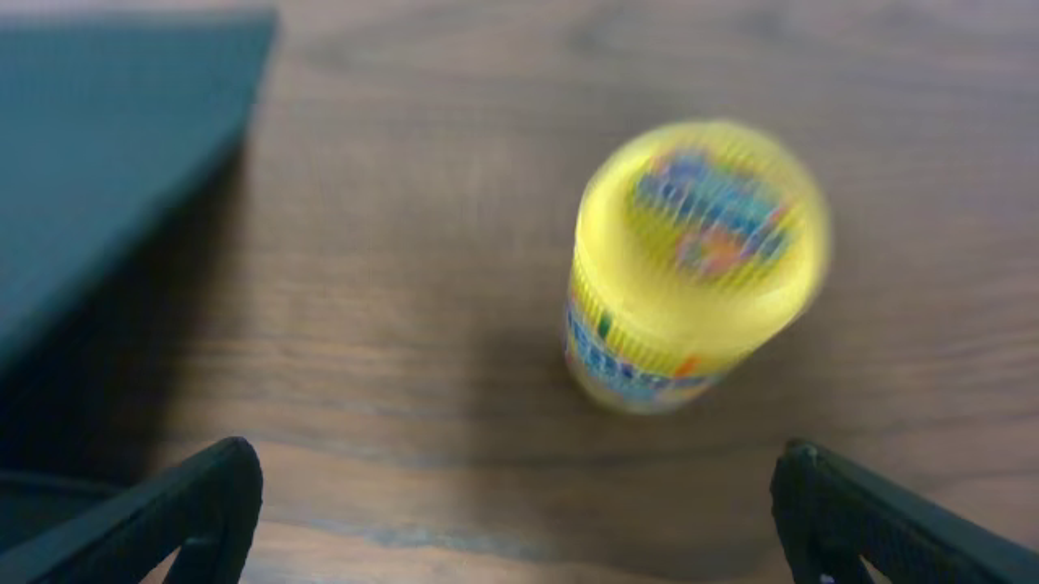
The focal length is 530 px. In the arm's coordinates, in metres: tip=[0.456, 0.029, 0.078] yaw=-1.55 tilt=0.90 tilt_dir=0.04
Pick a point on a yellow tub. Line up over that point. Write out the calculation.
Yellow tub: pixel (695, 258)
Going straight down, the gripper lands at: (523, 518)
Gap right in the image ≈ 0.038 m
Gap up in the image ≈ 0.044 m
Image right, in the arm's axes = (cos(yaw), sin(yaw)) = (cos(-1.55), sin(-1.55)) = (0.021, -1.000)
Image up, in the arm's axes = (-sin(yaw), cos(yaw)) = (1.000, 0.021)
Move = gap right × image right + gap up × image up = 0.038 × (0.021, -1.000) + 0.044 × (1.000, 0.021) = (0.045, -0.037) m
New position = tip + move = (0.456, 0.029) + (0.045, -0.037) = (0.501, -0.008) m
Distance to move = √(0.045² + (-0.037)²) = 0.058 m
Lined up already (within 0.02 m)? 0.058 ≥ 0.02, so no
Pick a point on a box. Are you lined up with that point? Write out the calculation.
Box: pixel (112, 146)
Going straight down, the gripper lands at: (523, 518)
Gap right in the image ≈ -0.179 m
Gap up in the image ≈ 0.147 m
Image right, in the arm's axes = (cos(yaw), sin(yaw)) = (cos(-1.55), sin(-1.55)) = (0.021, -1.000)
Image up, in the arm's axes = (-sin(yaw), cos(yaw)) = (1.000, 0.021)
Move = gap right × image right + gap up × image up = -0.179 × (0.021, -1.000) + 0.147 × (1.000, 0.021) = (0.143, 0.182) m
New position = tip + move = (0.456, 0.029) + (0.143, 0.182) = (0.599, 0.211) m
Distance to move = √(0.143² + 0.182²) = 0.231 m
Lined up (within 0.02 m)? 0.231 ≥ 0.02, so no
